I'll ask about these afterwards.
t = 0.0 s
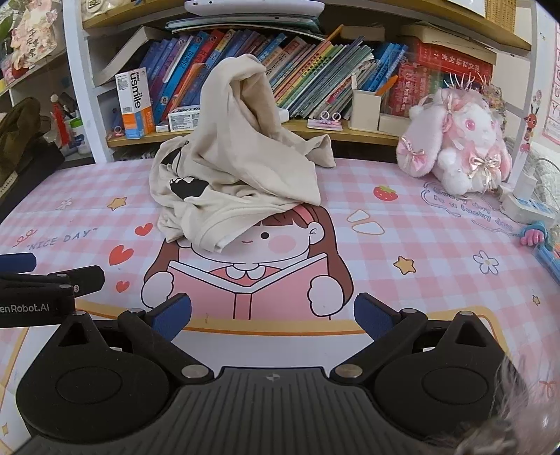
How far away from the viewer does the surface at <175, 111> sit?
455 mm
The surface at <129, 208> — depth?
341 mm
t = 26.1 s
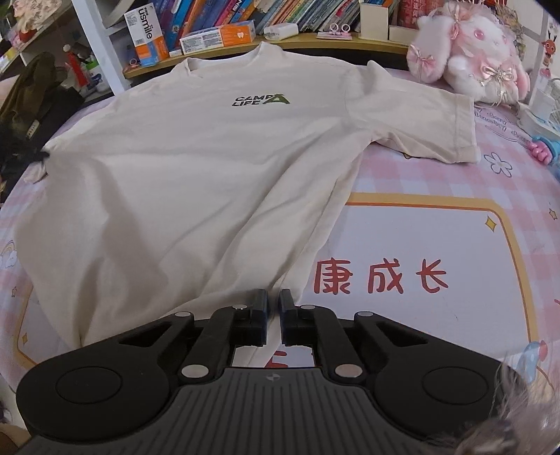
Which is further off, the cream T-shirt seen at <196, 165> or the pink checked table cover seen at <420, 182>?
The cream T-shirt
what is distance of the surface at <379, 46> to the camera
348 mm
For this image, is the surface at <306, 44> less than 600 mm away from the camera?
Yes
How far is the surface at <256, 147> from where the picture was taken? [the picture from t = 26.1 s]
267 mm
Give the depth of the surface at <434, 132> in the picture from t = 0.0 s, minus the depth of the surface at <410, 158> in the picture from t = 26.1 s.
105 mm
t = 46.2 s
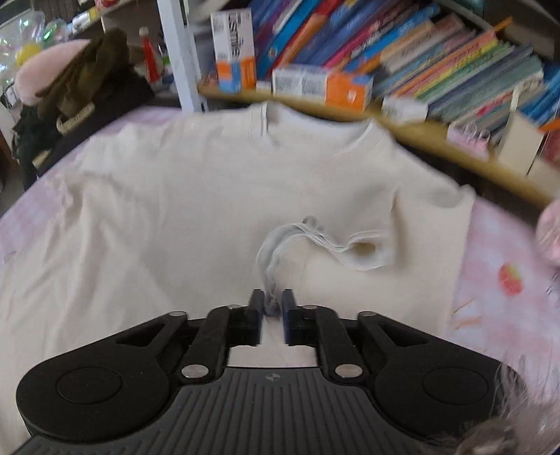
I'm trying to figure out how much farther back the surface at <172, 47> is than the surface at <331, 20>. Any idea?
81 mm
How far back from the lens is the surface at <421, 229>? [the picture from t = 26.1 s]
186 mm
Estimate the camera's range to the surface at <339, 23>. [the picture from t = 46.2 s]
275 mm
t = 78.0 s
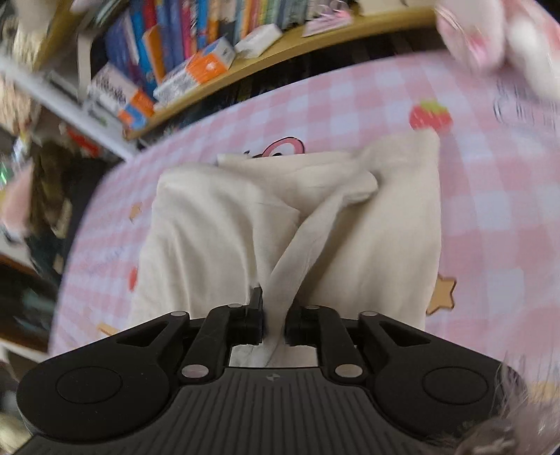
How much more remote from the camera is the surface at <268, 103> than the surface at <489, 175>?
166 mm
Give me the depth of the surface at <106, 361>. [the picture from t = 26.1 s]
53 mm
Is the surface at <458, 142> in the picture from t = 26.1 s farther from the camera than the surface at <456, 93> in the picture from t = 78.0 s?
Yes
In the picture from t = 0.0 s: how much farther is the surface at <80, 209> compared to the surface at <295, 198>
48 mm
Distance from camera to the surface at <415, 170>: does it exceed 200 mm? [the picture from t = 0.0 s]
Yes
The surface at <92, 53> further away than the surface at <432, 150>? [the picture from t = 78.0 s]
Yes
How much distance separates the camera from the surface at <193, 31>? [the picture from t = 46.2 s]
343 mm
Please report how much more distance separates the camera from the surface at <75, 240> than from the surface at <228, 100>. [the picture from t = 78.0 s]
188 mm
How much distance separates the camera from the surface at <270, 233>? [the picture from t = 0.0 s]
292 mm
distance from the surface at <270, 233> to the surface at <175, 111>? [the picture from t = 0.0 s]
346 mm
